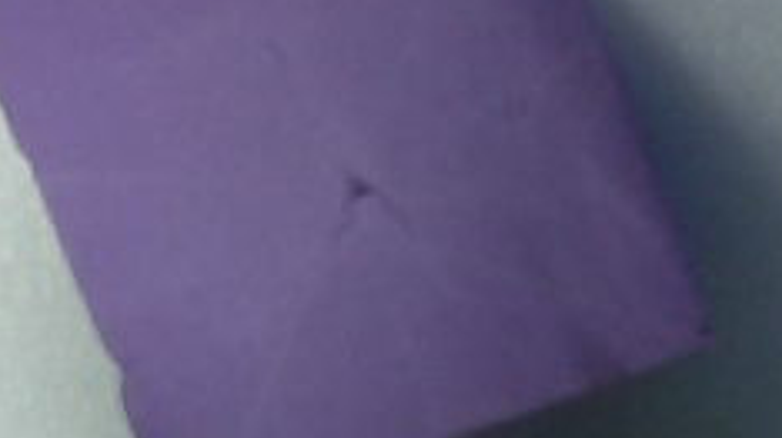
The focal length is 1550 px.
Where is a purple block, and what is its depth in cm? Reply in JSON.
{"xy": [312, 95], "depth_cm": 14.8}
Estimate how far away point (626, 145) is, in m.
0.148
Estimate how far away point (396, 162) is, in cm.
14.8
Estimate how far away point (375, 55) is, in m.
0.147
